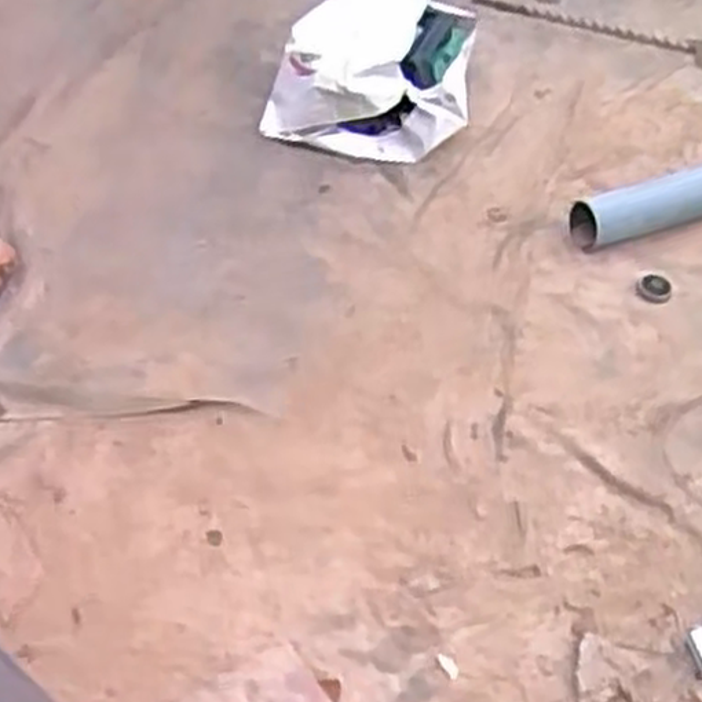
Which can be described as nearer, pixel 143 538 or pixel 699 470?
pixel 143 538

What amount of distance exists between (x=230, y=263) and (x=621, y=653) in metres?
0.794

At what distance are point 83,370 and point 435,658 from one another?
0.659 meters

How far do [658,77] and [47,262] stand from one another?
120.5 cm

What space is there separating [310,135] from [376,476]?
0.693 m

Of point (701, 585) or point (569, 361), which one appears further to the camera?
point (569, 361)

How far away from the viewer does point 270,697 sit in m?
1.271

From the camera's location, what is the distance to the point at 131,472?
1.522 metres

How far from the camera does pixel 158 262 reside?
1.611 metres

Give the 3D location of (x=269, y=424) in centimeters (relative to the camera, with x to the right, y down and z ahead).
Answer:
(-11.8, 10.6, 152.1)

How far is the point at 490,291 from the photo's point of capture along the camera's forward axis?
1682 millimetres

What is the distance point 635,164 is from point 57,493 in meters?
1.169

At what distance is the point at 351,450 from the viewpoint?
149.0 centimetres

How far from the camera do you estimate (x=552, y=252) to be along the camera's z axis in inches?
69.14

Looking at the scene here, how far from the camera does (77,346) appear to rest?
5.221ft

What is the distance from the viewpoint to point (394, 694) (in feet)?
4.225

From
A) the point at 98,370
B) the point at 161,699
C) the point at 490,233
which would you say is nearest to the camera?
the point at 161,699

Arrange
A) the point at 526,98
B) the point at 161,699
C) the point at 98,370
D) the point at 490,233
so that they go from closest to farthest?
the point at 161,699, the point at 98,370, the point at 490,233, the point at 526,98

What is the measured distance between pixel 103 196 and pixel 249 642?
728 mm

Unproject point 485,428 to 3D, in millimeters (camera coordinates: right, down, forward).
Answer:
(192, 112, 1514)

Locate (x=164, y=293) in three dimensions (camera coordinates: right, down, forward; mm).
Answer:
(-284, -86, 1607)

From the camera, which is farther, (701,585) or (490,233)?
(490,233)

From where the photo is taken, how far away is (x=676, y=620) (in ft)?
4.512
